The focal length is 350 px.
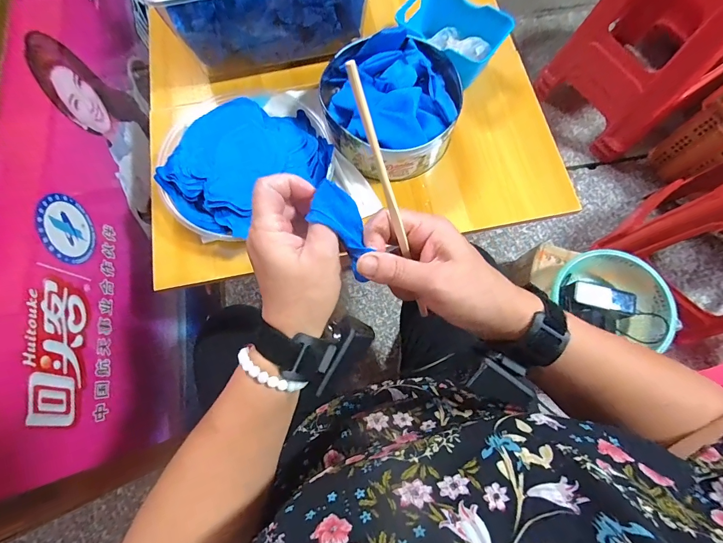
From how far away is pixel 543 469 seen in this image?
0.206m

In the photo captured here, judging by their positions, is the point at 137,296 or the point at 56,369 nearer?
the point at 56,369

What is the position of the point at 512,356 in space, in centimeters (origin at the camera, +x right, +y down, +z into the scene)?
(11.8, 6.6, 27.2)

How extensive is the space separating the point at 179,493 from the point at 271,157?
0.385 metres

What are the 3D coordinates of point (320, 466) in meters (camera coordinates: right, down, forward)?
(-0.034, 0.163, 0.291)

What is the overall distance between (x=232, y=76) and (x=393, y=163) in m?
0.310

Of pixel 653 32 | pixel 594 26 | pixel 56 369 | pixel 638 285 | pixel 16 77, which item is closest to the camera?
pixel 56 369

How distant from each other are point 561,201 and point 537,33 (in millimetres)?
981

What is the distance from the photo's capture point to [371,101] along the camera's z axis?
45.5 centimetres

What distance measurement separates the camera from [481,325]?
26.0cm

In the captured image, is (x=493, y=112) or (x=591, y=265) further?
(x=591, y=265)

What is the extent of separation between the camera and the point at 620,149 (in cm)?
98.1

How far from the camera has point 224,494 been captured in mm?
253

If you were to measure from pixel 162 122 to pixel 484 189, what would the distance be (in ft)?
1.622

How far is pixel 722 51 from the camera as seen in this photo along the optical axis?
2.485 feet

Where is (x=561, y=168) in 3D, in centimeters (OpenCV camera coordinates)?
(28.9, -14.9, 50.3)

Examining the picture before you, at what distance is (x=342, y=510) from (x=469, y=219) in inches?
15.32

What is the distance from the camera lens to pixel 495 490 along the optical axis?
202mm

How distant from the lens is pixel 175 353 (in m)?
0.658

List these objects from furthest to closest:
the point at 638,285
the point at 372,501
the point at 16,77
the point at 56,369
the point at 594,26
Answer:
the point at 594,26
the point at 638,285
the point at 16,77
the point at 56,369
the point at 372,501

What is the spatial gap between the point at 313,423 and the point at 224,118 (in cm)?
40.8

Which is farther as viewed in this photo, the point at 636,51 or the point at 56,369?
the point at 636,51

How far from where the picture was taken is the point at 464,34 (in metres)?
0.540
